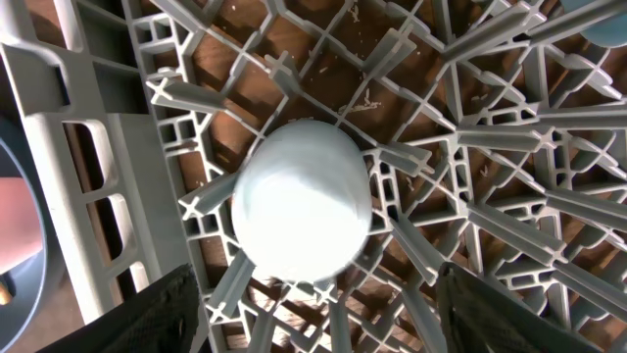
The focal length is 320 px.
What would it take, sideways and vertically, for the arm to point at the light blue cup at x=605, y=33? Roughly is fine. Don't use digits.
Right: six inches, up: three inches.
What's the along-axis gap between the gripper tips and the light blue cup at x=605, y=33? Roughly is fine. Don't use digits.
Four inches.
